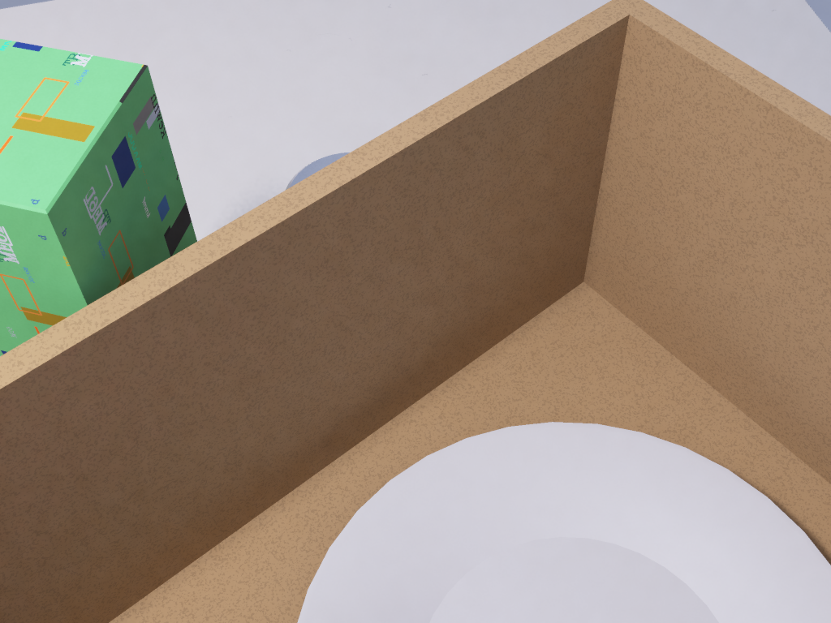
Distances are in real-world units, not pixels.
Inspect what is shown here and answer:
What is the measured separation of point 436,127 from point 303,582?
20.3cm

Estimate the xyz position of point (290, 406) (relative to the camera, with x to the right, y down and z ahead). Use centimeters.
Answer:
(-5.1, 3.9, 42.6)

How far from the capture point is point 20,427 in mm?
325

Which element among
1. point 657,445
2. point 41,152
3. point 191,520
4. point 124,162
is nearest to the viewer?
point 41,152

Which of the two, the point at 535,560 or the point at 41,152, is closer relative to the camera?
the point at 41,152

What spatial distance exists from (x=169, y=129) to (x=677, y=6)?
338 millimetres

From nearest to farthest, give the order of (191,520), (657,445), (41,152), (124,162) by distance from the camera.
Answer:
(41,152), (124,162), (191,520), (657,445)

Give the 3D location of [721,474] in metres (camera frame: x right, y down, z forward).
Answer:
(0.133, 0.071, 0.452)

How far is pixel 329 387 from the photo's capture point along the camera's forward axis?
0.44m

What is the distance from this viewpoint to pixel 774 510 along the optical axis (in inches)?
17.37

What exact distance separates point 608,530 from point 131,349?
22.5cm

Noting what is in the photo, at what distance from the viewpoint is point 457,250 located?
0.44m

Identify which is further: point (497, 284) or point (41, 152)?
point (497, 284)

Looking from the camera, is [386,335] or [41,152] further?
[386,335]

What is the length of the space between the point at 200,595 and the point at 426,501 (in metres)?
0.10

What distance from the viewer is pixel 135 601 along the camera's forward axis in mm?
441

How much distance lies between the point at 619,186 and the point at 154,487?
0.24 m

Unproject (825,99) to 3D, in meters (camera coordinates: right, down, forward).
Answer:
(0.247, -0.128, 0.629)

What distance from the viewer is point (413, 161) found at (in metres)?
0.38

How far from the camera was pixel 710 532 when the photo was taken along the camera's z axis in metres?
0.44

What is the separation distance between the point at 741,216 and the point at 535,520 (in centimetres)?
15.5

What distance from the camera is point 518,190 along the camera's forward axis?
17.30 inches

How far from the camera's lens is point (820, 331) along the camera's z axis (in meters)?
0.42
